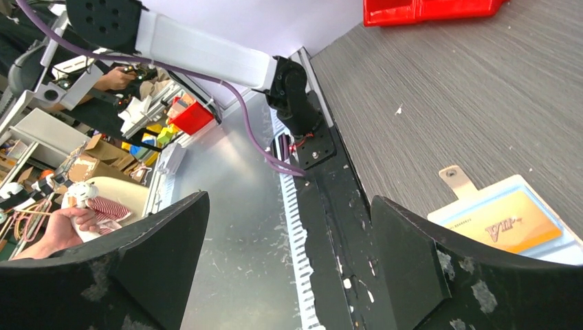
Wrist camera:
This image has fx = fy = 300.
Input: I'd like the distance from the camera to the spot at 291,152.
A) 56.5 cm
B) 31.6 cm
Output: A
Input: Say whether the spot at 312,157 is located less than 66 cm from the camera that shot this.
A) Yes
B) No
Output: A
Input: Next: depth of the spot at 78,166 minus depth of the spot at 319,203.
A) 122.3 cm
B) 241.6 cm
Output: B
Input: Measure how far the spot at 319,203 and the spot at 291,152 are from each other.
A) 3.3 cm
B) 14.4 cm
C) 6.8 cm
D) 1.6 cm
Output: B
Input: Is the spot at 21,147 more in the foreground than the spot at 535,101?
A) No
B) Yes
Output: A
Input: Report the depth value at the spot at 344,88.
A) 20.7 cm
B) 97.0 cm
C) 57.9 cm
D) 34.6 cm
Output: C
